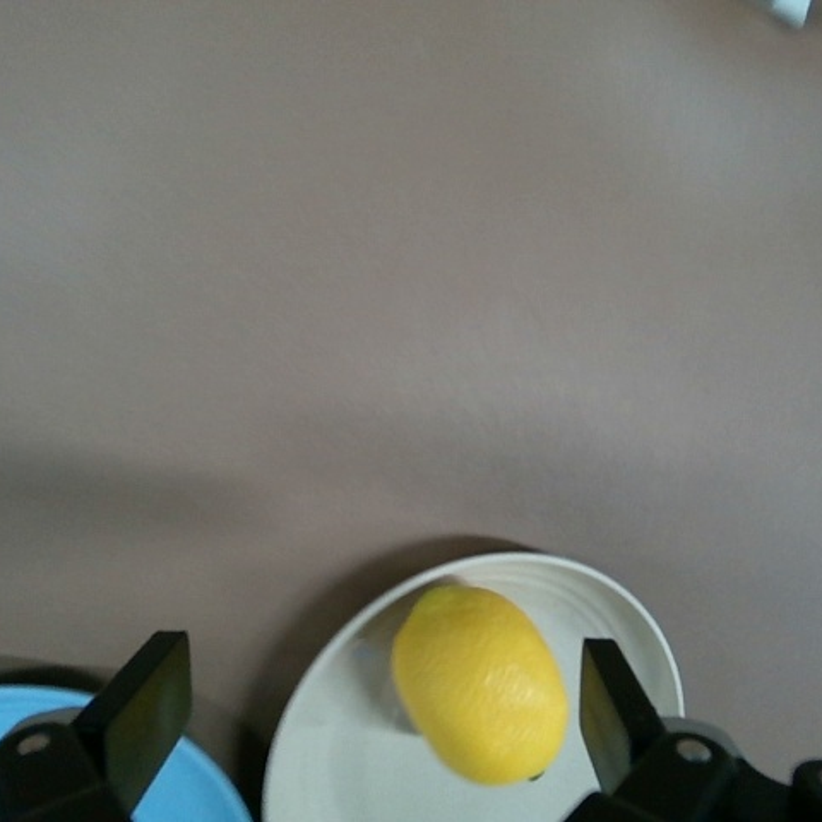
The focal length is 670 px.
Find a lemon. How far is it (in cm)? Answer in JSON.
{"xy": [478, 680], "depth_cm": 23.3}
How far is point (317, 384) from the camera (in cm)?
27.0
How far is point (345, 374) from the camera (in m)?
0.272
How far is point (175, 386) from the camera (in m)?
0.254
